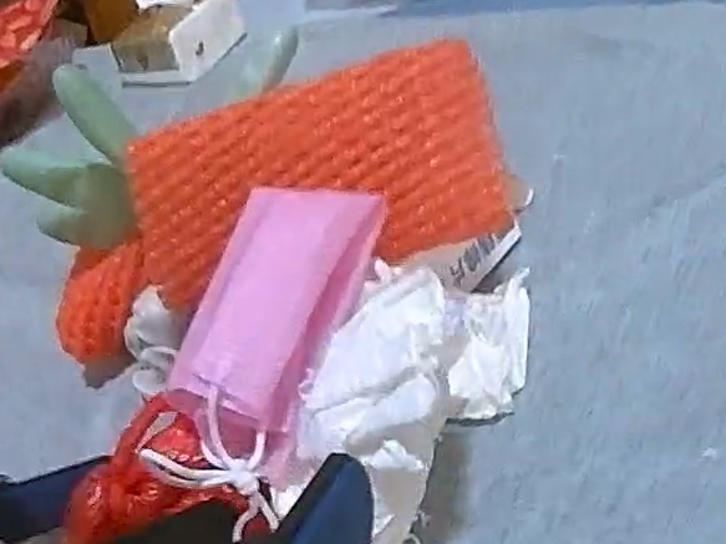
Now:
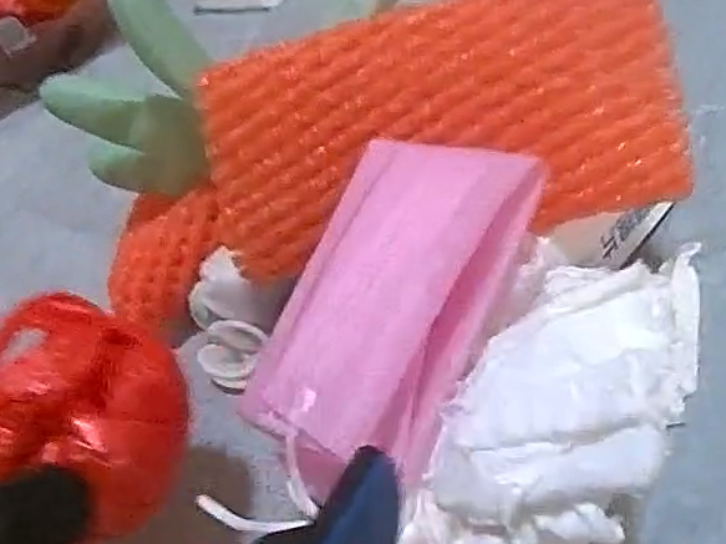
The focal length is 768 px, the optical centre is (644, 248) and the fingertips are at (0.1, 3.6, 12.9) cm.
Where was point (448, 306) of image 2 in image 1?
[313, 320]
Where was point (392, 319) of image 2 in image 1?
[270, 332]
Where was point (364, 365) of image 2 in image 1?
[248, 371]
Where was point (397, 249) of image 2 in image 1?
[274, 276]
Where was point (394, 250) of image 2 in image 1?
[271, 277]
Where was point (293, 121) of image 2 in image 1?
[200, 180]
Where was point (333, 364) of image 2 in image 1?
[225, 371]
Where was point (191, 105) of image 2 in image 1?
[120, 170]
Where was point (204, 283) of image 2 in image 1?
[136, 317]
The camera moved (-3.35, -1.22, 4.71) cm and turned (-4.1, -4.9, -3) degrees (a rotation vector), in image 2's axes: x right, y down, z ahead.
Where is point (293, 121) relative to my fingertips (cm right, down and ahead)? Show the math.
In image 1: (200, 180)
Lens distortion: too large to triangulate
Depth ≈ 18.3 cm
Right of the camera ≈ -9.1 cm
Down from the camera ≈ -3.3 cm
Offset = (right, down, depth) − fingertips = (-9.1, -3.3, 18.3) − (0.1, 3.6, 12.9) = (-9.2, -6.9, 5.4) cm
Would closing now pinch that exact spot? no
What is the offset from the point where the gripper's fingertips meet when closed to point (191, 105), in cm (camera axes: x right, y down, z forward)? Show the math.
In image 1: (120, 170)
Lens distortion: too large to triangulate
Depth ≈ 21.6 cm
Right of the camera ≈ -14.8 cm
Down from the camera ≈ -4.7 cm
Offset = (right, down, depth) − fingertips = (-14.8, -4.7, 21.6) − (0.1, 3.6, 12.9) = (-14.9, -8.3, 8.7) cm
Would closing now pinch that exact spot? no
